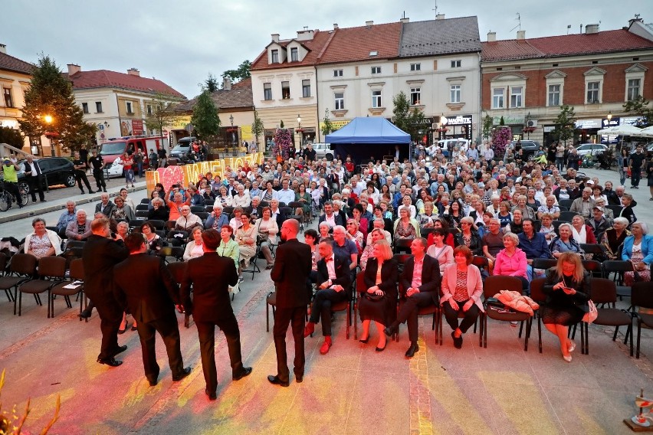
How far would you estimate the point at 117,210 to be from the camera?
9781 millimetres

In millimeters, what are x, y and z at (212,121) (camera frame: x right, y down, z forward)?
(-9625, -8134, 35531)

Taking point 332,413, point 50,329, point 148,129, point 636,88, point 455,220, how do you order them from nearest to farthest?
1. point 332,413
2. point 50,329
3. point 455,220
4. point 636,88
5. point 148,129

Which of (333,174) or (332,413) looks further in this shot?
(333,174)

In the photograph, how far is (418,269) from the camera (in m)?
5.37

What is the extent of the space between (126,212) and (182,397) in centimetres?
678

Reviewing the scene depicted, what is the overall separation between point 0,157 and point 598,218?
96.0 ft

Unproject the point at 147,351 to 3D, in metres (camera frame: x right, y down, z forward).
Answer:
(-1.87, 1.40, 4.39)

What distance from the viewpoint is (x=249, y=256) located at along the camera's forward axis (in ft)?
25.5

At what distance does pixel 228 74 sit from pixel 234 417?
2867 inches

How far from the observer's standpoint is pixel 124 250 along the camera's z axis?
4816mm

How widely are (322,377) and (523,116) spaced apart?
3599 centimetres

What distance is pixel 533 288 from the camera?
17.5 feet

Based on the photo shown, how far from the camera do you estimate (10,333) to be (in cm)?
580

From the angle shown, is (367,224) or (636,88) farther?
(636,88)

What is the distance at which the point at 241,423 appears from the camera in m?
3.84

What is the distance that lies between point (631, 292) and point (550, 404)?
81.5 inches

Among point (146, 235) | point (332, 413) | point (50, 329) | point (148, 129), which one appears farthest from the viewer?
point (148, 129)

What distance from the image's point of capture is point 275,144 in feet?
86.2

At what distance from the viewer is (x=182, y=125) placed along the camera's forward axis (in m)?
42.8

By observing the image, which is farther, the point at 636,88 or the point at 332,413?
the point at 636,88

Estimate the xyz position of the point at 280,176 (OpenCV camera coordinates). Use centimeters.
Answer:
(-164, -145, 1484)

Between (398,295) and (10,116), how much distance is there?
3952 cm
